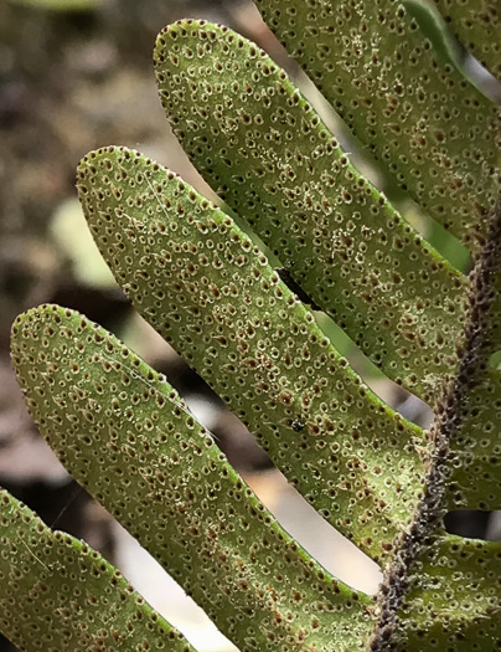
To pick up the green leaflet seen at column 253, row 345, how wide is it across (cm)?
0.5 cm
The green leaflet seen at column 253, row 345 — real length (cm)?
1.8 cm
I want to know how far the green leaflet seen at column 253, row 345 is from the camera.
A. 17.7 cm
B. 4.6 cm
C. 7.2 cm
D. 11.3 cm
B. 4.6 cm
